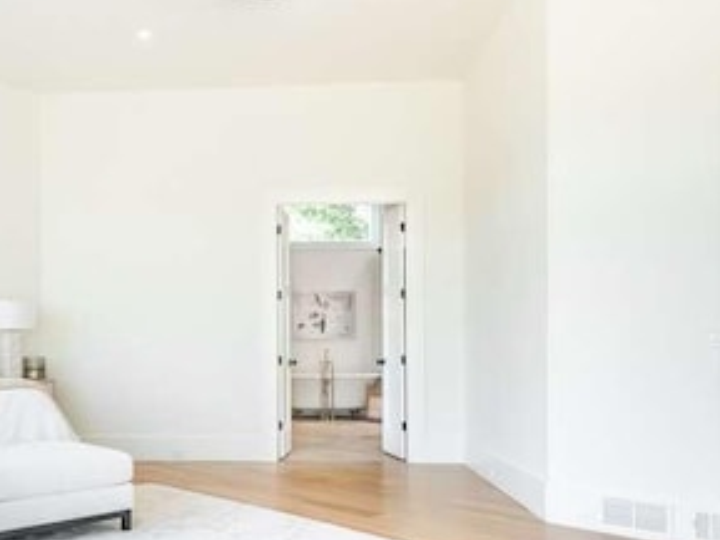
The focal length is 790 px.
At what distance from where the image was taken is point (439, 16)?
5.88 meters

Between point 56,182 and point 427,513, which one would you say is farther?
point 56,182

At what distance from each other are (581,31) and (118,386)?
15.2 feet

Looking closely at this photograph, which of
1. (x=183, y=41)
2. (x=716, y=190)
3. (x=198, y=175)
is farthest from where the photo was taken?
(x=198, y=175)

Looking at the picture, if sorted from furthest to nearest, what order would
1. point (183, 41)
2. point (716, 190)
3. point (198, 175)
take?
1. point (198, 175)
2. point (183, 41)
3. point (716, 190)

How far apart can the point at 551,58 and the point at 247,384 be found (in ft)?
12.0

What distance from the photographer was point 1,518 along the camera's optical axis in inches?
137

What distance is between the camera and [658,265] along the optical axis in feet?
14.8

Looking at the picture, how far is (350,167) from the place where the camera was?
23.7 feet

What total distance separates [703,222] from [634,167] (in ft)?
1.57

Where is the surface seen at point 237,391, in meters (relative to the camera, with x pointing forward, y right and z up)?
(6.96, -1.12, -1.11)

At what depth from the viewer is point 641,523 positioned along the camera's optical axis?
439cm

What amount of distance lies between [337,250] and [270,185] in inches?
162

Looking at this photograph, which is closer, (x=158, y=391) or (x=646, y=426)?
(x=646, y=426)

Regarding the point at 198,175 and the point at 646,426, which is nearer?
the point at 646,426

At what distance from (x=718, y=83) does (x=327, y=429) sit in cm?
627

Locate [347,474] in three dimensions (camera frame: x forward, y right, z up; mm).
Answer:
(6309, -122, -1662)

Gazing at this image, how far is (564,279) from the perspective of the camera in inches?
190

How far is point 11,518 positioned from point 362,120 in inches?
189

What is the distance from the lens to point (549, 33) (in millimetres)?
5005

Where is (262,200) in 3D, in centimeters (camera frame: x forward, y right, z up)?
(716, -91, 62)

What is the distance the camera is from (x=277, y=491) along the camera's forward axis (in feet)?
18.0

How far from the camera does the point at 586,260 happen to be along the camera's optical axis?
476 cm
